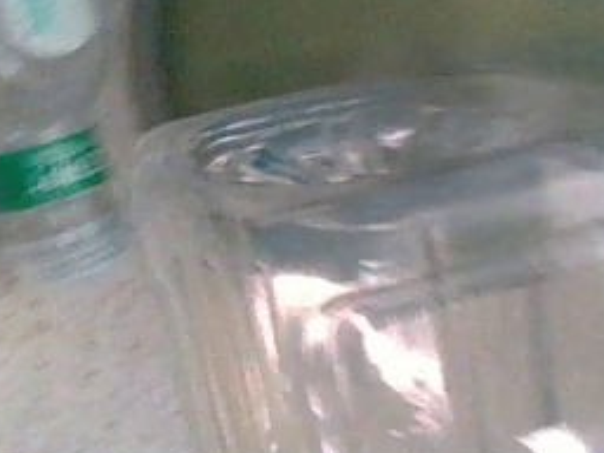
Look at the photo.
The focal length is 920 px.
Prompt: From where the camera sits, does the spot at (x=253, y=53) lie nearer than the spot at (x=454, y=10)?
1. No
2. Yes
Response: 1.

Prompt: Can you tell how far the spot at (x=114, y=48) is from the camera?
1. 1.94m
2. 1.14m
3. 0.67m
4. 0.39m
Response: 4.

Prompt: The spot at (x=454, y=10) from the spot at (x=253, y=53), distance?
1. 0.17m
2. 0.09m
3. 0.05m
4. 0.02m
Response: 2.

Prompt: In terms of distance from the camera, does the spot at (x=348, y=86) exceed the spot at (x=161, y=381)?
1. No
2. Yes
Response: 1.

Prompt: what is distance of the spot at (x=1, y=36) to the camera
1. 0.11m
2. 0.18m
3. 0.47m
4. 0.29m
Response: 4.

Prompt: What's the range from the camera to the spot at (x=86, y=303)?
1. 0.37m
2. 0.19m
Response: 1.

Prompt: distance from the spot at (x=348, y=86) to the spot at (x=86, y=303)?
1. 0.09m
2. 0.21m
3. 0.14m
4. 0.33m
Response: 3.

Prompt: How far is the spot at (x=114, y=48) located from the spot at (x=161, y=381)?
1. 0.70m
2. 0.24m
3. 0.41m
4. 0.14m
Response: 4.

